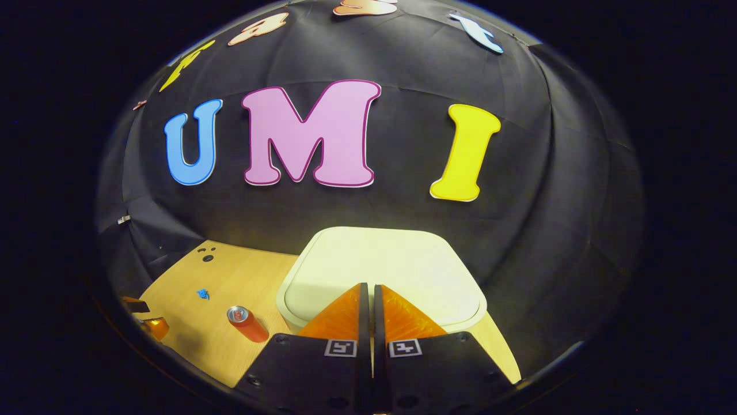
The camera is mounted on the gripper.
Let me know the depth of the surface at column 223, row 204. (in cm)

46.3

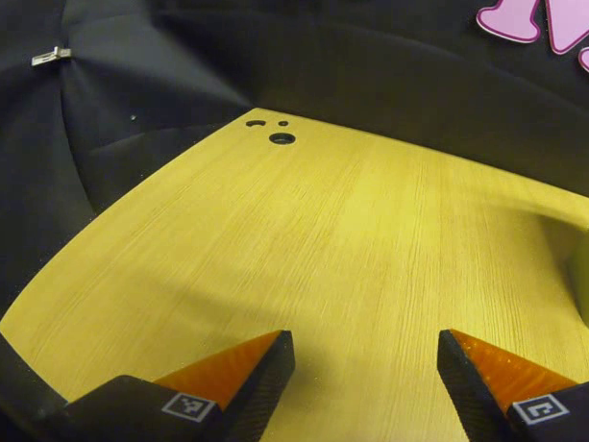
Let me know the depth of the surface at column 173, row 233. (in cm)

39.1

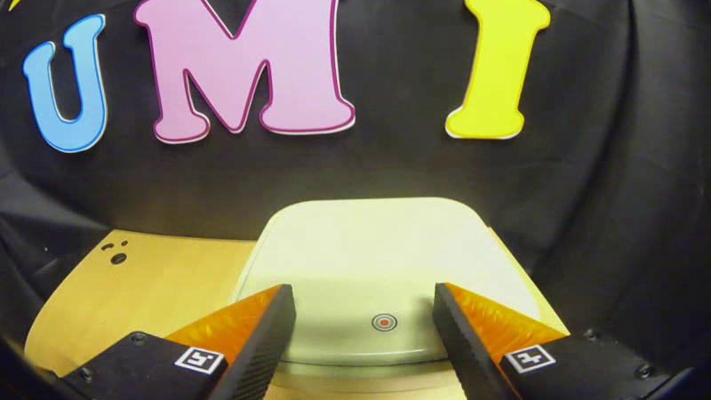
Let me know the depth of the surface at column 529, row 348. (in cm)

7.2

